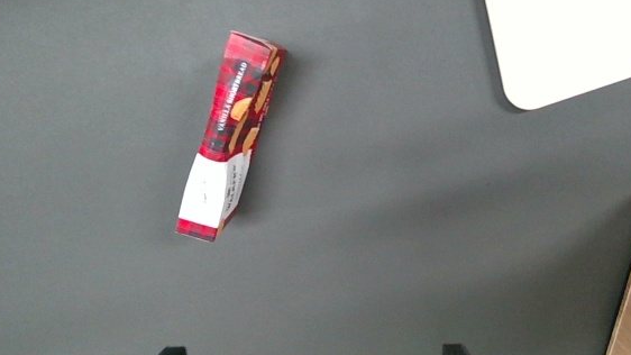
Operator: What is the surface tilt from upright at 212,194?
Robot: 85 deg
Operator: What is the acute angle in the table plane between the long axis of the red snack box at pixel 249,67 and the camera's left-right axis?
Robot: 70 deg
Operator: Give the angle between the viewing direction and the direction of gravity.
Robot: 13 deg
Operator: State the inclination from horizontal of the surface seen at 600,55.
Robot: 1 deg
